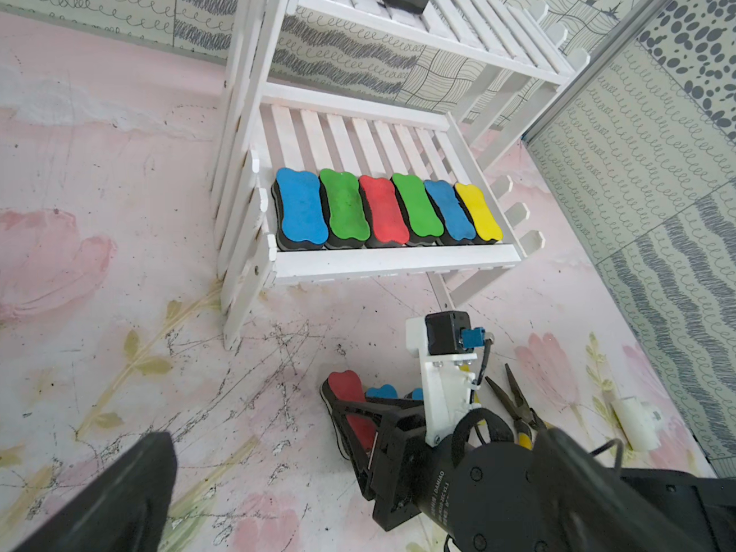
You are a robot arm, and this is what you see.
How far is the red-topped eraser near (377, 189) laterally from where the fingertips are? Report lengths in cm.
Roughly 2 cm right for the red-topped eraser near (377, 189).
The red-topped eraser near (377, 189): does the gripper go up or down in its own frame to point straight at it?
To aim directly at the red-topped eraser near (377, 189), the end effector must shift, in its own frame, down.
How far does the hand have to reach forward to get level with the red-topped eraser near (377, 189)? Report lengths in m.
0.27 m more.
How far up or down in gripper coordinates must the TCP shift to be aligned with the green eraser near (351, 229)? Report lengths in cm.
The up/down move of the end effector in its own frame that lines it up with the green eraser near (351, 229) is 5 cm down.
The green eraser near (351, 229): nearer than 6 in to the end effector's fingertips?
no
